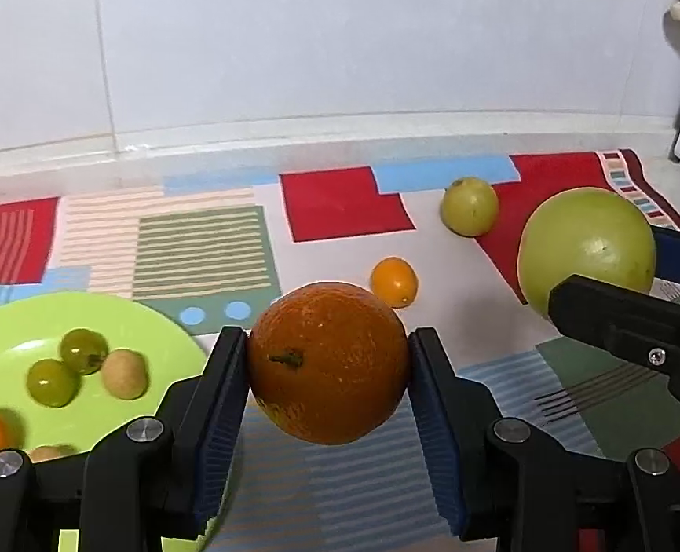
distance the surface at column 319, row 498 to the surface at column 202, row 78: 34cm
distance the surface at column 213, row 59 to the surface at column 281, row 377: 34cm
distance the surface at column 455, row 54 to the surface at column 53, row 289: 41cm
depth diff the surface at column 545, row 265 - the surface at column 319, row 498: -9cm
